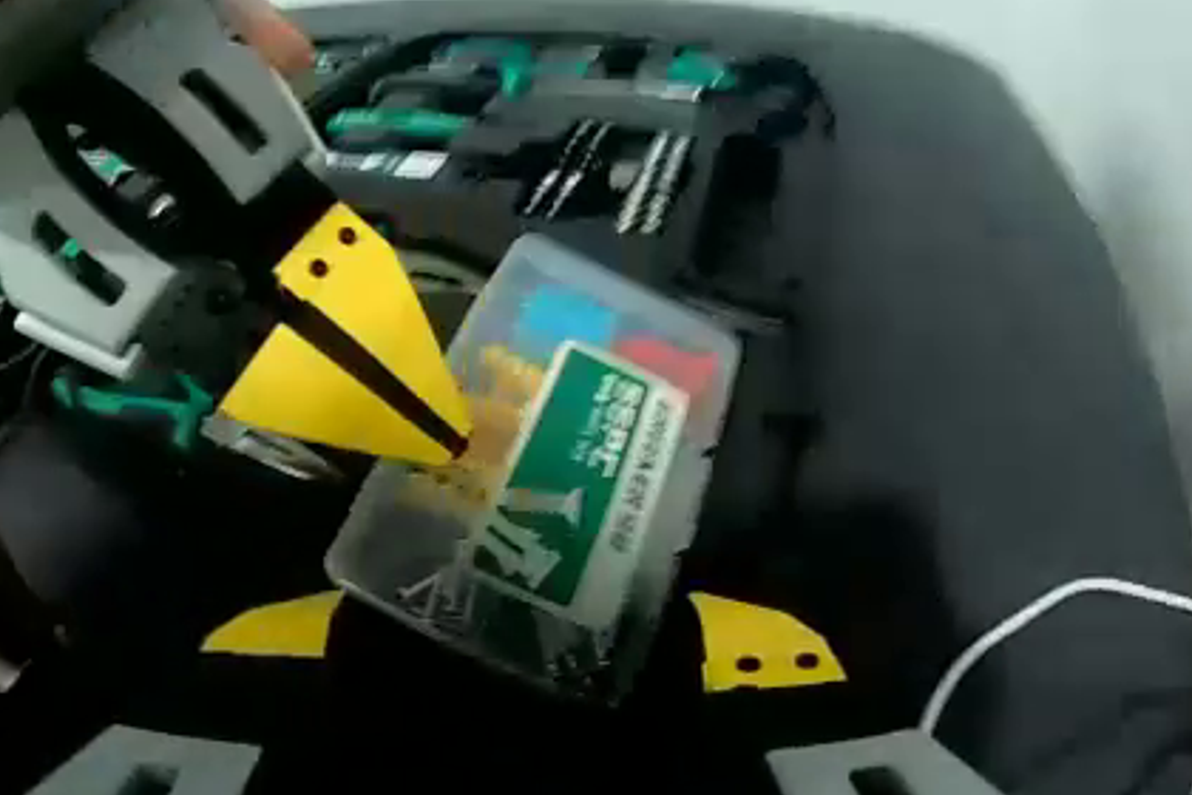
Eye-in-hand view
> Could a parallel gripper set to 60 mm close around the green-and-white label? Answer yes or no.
yes
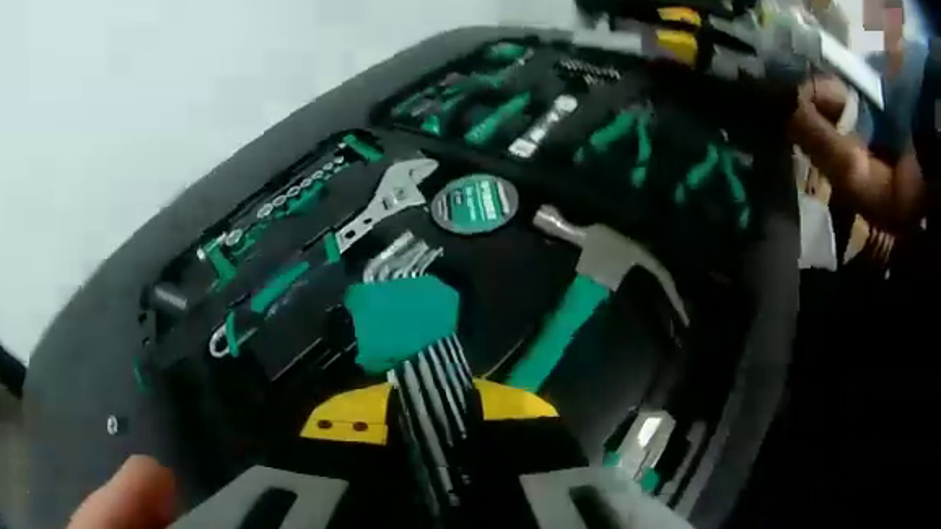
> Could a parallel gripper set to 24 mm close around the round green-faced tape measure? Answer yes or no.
no
